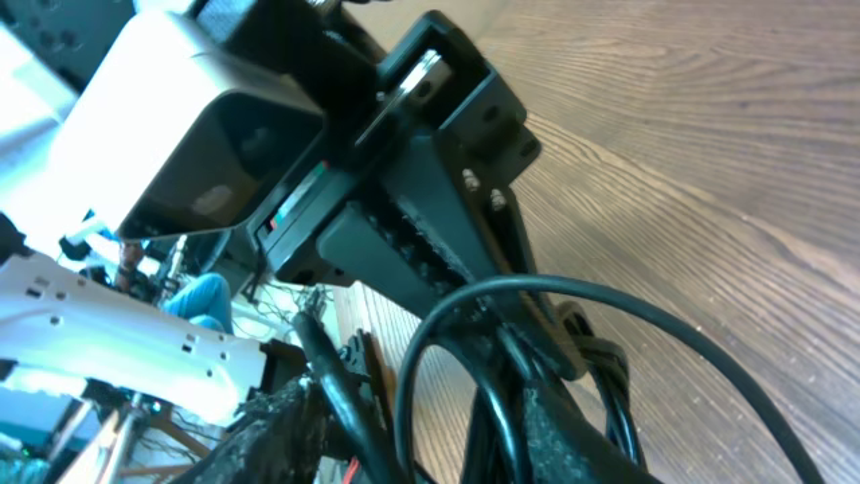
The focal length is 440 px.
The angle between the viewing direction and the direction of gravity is 59°.
